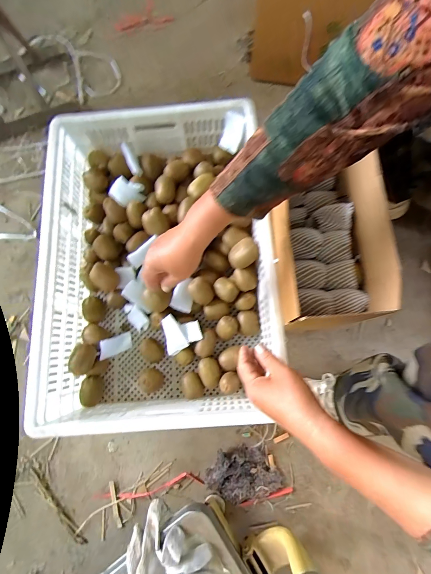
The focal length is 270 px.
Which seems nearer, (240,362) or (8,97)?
(240,362)

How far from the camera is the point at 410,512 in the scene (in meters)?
0.24

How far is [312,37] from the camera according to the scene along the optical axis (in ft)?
2.09

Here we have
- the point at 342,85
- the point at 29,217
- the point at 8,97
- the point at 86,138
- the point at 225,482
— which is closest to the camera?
the point at 342,85

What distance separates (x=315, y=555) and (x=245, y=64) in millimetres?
1238

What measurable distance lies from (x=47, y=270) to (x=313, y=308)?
49.1cm

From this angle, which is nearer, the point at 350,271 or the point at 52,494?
the point at 350,271

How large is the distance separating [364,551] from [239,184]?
2.355 feet

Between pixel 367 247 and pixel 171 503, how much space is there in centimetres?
62.4

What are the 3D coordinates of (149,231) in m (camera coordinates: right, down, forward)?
(-0.145, -0.123, 0.596)

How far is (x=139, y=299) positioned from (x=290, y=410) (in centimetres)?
38.9

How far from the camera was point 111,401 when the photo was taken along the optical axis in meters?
0.60

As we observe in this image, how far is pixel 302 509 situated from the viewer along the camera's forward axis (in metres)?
0.55

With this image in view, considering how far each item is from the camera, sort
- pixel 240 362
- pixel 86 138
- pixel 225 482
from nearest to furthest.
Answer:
1. pixel 240 362
2. pixel 225 482
3. pixel 86 138

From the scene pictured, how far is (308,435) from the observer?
288 millimetres

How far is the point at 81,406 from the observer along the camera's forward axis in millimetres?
572

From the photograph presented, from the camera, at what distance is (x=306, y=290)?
0.46 m

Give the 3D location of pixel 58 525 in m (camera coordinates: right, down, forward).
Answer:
(-0.320, 0.488, 0.551)

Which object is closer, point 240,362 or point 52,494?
point 240,362

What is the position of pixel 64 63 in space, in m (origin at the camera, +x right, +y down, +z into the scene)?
(-0.456, -0.676, 0.814)

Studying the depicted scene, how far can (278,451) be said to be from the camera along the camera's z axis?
57.8 cm

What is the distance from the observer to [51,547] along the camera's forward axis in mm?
543

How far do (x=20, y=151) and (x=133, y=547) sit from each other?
0.98 meters
